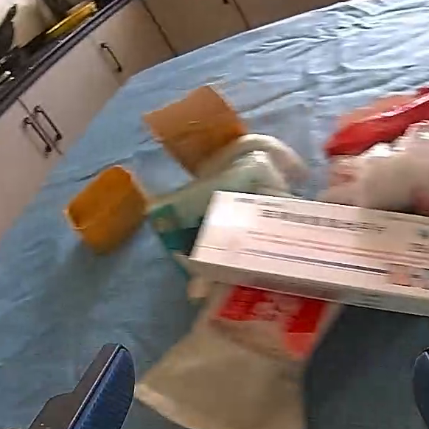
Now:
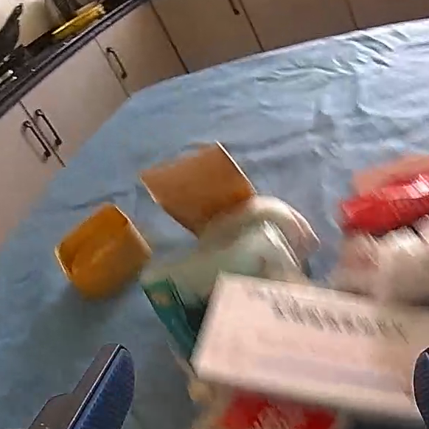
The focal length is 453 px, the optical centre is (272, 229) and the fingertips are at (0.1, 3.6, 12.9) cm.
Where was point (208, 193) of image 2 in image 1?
[204, 125]
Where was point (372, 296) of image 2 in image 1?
[354, 204]
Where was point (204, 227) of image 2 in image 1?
[202, 165]
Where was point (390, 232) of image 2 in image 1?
[368, 149]
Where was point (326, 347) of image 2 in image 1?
[314, 243]
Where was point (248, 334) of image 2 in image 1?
[241, 235]
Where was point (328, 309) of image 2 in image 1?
[315, 215]
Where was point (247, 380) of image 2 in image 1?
[242, 273]
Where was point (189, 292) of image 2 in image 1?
[189, 215]
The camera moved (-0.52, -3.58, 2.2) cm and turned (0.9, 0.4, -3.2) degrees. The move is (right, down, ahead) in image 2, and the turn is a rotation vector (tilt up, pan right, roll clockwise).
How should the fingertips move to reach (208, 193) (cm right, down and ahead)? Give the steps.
Same point in image 1: (204, 125)
Lens distortion: small
Corrected for the turn = (204, 125) rotated by (-0.9, -0.4, 3.2) degrees = (207, 129)
Shift in y = 129 - 193 = -64 px
Pixels from centre = 129 - 229 = -100 px
Depth = (focal length * move down - pixels from centre * move ahead) / shift = (453 * (-3.58) - (-100) * 2.2) / (-64) = (-1621.74 - (-220)) / (-64) = -1401.74 / (-64) = 21.9 cm
Right of the camera = (x - centre x) * depth / focal length = (208 - 272) * 21.9 / 453 = -3.1 cm
Down from the camera = (y - centre y) * depth / focal length = (193 - 229) * 21.9 / 453 = -1.7 cm
From the fingertips = (right, down, depth) - fingertips = (-3.1, -1.7, 21.9) - (0.1, 3.6, 12.9) = (-3.2, -5.3, 9.0) cm
Is that point where the fingertips would close? no
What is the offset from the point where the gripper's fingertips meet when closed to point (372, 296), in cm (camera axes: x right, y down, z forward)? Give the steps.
Same point in image 1: (354, 204)
Lens distortion: small
Corrected for the turn = (354, 204) rotated by (-0.9, -0.4, 3.2) degrees = (352, 216)
Shift in y = 216 - 296 = -80 px
Pixels from centre = 216 - 229 = -13 px
Depth = (focal length * move down - pixels from centre * move ahead) / shift = (453 * (-3.58) - (-13) * 2.2) / (-80) = (-1621.74 - (-28.6)) / (-80) = -1593.14 / (-80) = 19.9 cm
Right of the camera = (x - centre x) * depth / focal length = (372 - 272) * 19.9 / 453 = 4.4 cm
Down from the camera = (y - centre y) * depth / focal length = (296 - 229) * 19.9 / 453 = 2.9 cm
From the fingertips = (right, down, depth) - fingertips = (4.4, 2.9, 19.9) - (0.1, 3.6, 12.9) = (4.3, -0.7, 7.0) cm
Is that point where the fingertips would close? no
